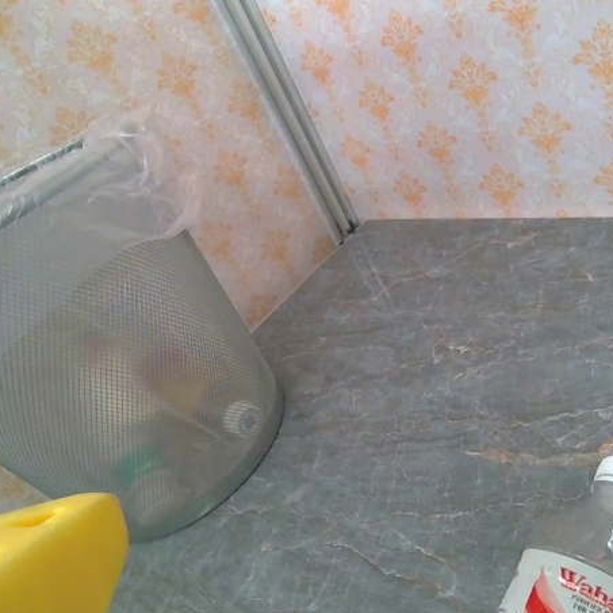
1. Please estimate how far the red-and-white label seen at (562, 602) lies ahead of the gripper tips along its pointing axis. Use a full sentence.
Looking down the gripper's axis, the fingertips are behind the red-and-white label seen at (562, 602) by 8.4 centimetres.
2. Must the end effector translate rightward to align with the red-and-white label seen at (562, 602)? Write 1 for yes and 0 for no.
1
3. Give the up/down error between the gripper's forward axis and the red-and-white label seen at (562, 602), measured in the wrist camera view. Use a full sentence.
In the gripper's frame, the red-and-white label seen at (562, 602) sits relative to its pointing line, up or down, at 13.9 centimetres down.
